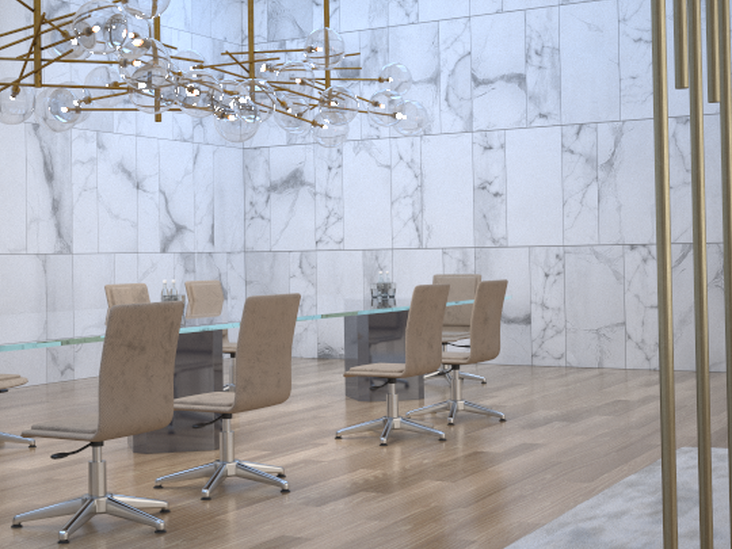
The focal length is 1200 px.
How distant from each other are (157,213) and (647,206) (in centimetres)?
515

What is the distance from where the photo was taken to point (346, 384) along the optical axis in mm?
10184

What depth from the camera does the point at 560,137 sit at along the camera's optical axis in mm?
12501

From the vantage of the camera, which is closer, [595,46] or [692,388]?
[692,388]

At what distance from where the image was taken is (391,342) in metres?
9.82

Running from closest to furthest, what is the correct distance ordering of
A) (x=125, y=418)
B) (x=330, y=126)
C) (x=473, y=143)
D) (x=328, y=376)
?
(x=125, y=418) → (x=330, y=126) → (x=328, y=376) → (x=473, y=143)

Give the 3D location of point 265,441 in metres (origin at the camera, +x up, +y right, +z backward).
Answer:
(-1.07, -0.65, -7.76)

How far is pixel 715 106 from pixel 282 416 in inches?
220

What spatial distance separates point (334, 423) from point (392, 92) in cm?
245

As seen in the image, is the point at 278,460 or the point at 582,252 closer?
the point at 278,460

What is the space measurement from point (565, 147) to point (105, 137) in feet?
15.6

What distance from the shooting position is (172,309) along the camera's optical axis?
17.5 feet

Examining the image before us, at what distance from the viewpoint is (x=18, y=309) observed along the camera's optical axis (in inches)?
440

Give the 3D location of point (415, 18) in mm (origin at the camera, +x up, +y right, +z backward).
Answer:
(2844, 548, -13274)

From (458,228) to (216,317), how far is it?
642 centimetres

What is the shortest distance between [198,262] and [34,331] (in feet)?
25.4

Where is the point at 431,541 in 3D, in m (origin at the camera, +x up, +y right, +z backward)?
(-1.10, 0.27, -5.02)

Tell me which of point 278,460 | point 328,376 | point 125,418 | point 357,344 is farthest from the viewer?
point 328,376

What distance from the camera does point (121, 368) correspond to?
5125mm

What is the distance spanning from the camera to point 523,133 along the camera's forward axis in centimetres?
1270

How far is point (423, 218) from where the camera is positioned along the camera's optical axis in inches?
523

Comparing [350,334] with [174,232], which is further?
[174,232]

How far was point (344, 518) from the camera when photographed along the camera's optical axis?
5.47 metres
